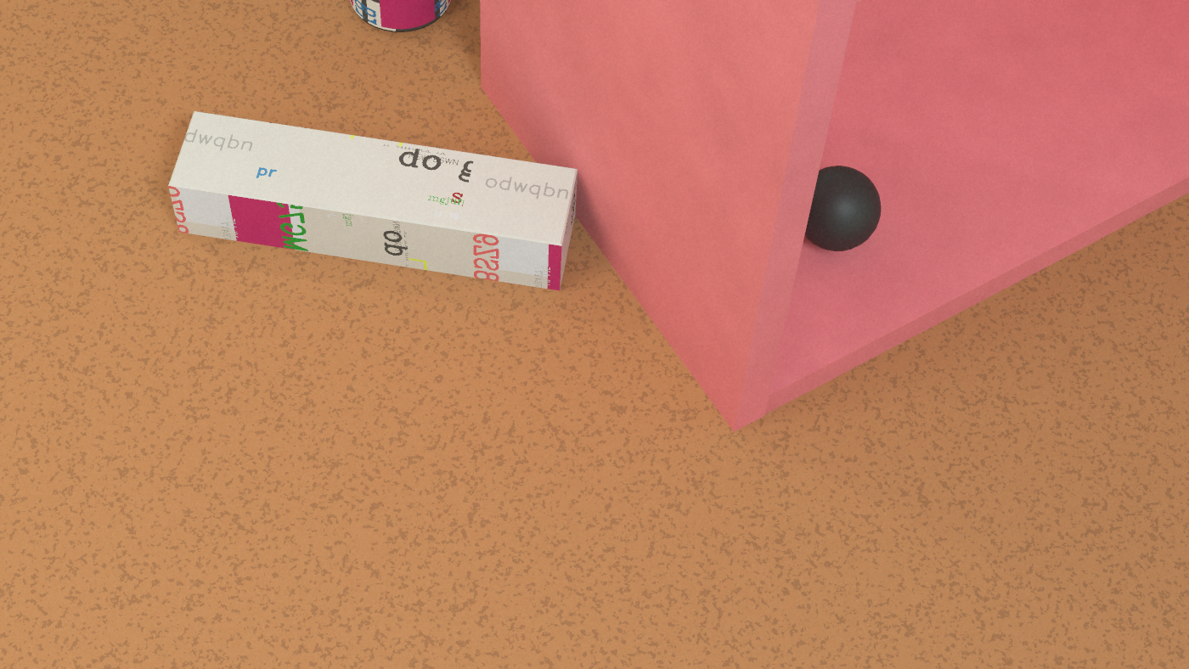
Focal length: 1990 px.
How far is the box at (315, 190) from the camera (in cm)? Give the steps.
Real size ≈ 18.7 cm
Edges: (174, 169), (572, 230)
Apparent size = √((572 − 174)² + (230 − 169)²) = 403 px
Distance = focal length × real size / apparent size = 1990 × 18.7 / 403 = 92.3 cm
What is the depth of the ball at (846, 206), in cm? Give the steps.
Real size ≈ 3.9 cm
Edges: (836, 251), (855, 169)
Apparent size = √((855 − 836)² + (251 − 169)²) = 84 px
Distance = focal length × real size / apparent size = 1990 × 3.9 / 84 = 92.4 cm
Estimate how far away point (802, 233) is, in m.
0.79
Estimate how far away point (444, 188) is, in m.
0.92
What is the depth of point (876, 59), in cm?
100.3
